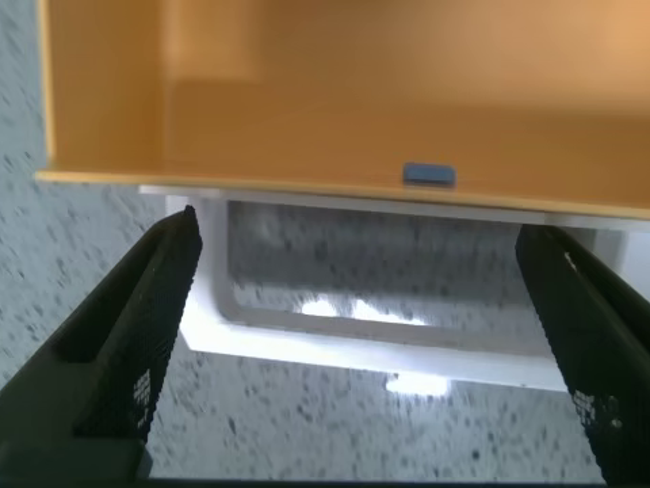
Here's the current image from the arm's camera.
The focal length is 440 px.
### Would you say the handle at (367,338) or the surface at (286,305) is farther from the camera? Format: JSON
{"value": "surface at (286,305)"}

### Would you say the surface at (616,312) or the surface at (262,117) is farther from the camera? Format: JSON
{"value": "surface at (262,117)"}

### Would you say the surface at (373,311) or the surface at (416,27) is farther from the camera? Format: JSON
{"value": "surface at (373,311)"}

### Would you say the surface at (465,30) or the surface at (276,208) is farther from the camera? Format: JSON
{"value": "surface at (276,208)"}

